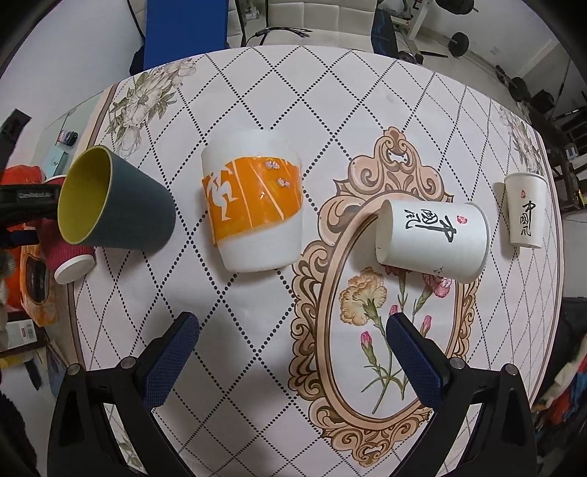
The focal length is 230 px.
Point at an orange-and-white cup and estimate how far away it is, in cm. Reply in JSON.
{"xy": [251, 182], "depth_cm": 13.1}
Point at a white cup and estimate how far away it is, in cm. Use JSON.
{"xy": [441, 239], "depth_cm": 14.2}
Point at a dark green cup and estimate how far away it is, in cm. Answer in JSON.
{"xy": [110, 204], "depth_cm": 10.5}
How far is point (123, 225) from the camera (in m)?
0.127
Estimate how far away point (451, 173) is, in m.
0.207
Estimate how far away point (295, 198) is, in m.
0.147
